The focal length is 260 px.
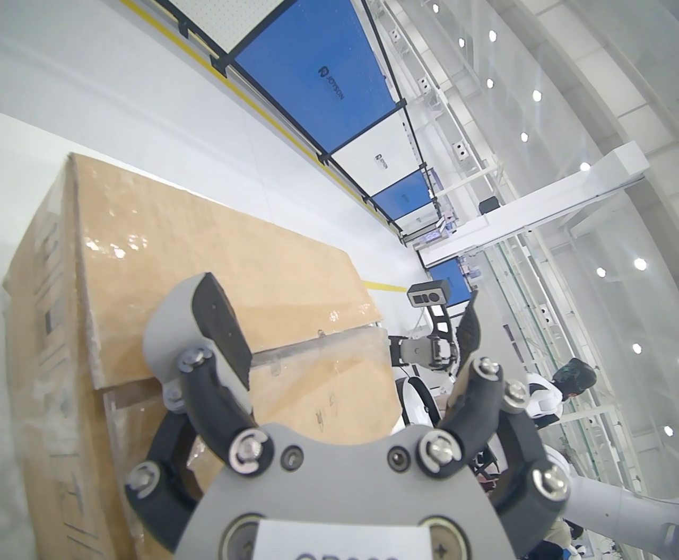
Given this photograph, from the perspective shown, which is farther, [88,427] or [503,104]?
[503,104]

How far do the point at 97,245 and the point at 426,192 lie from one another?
195.82 inches

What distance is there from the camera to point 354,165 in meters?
3.391

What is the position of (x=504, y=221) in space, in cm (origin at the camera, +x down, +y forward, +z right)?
(-120.9, 515.1, 325.5)

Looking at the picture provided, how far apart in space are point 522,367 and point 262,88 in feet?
8.951

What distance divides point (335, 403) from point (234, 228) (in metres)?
0.162

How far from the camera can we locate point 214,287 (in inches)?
4.11

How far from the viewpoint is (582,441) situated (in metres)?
5.165

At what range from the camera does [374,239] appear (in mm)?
3872

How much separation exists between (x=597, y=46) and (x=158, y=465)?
6385mm

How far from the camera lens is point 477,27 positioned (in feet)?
15.254

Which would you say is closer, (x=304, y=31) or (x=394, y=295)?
(x=304, y=31)

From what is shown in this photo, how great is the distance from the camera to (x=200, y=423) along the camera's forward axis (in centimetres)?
6.3

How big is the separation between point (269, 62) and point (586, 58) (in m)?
4.956

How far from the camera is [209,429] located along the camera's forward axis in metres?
0.062

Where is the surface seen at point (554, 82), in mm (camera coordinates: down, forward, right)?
(-3493, 4069, 3670)

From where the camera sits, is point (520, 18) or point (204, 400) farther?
point (520, 18)

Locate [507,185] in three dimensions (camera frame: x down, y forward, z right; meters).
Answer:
(-2.135, 5.619, 3.658)

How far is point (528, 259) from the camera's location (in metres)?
6.187

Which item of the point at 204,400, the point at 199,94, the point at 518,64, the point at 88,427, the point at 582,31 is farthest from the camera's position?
the point at 518,64

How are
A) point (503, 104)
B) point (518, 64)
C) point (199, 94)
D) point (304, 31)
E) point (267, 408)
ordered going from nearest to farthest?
point (267, 408)
point (199, 94)
point (304, 31)
point (518, 64)
point (503, 104)

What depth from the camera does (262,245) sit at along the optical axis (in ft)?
0.680

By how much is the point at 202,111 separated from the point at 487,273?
23.306ft
